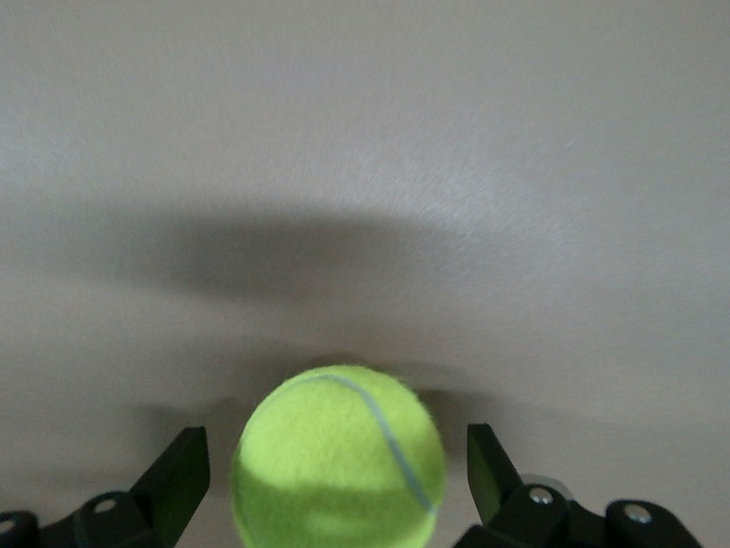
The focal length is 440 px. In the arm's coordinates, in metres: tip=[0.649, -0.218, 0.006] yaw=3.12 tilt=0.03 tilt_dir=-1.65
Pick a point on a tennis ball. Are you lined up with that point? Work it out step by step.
Tennis ball: pixel (340, 467)
Going straight down, the gripper lands at: (338, 436)
Gap right in the image ~ 0.003 m
Gap up in the image ~ 0.007 m (measured parallel to the ground, though from here the point appears below the landing spot)
Image right, in the arm's axes = (cos(yaw), sin(yaw)) = (cos(3.12), sin(3.12)) = (-1.000, 0.022)
Image up, in the arm's axes = (-sin(yaw), cos(yaw)) = (-0.022, -1.000)
Move = gap right * image right + gap up * image up = 0.003 * (-1.000, 0.022) + 0.007 * (-0.022, -1.000) = (-0.003, -0.007) m
New position = tip + move = (0.649, -0.218) + (-0.003, -0.007) = (0.646, -0.225) m
Distance to move = sqrt((-0.003)**2 + (-0.007)**2) = 0.008 m
Lined up (within 0.02 m)? 0.008 < 0.02, so yes
